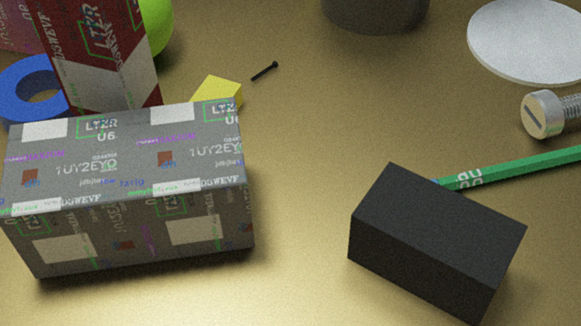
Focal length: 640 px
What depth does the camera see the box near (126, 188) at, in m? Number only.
0.323
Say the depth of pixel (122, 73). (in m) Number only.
0.355
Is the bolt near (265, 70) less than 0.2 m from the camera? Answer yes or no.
no
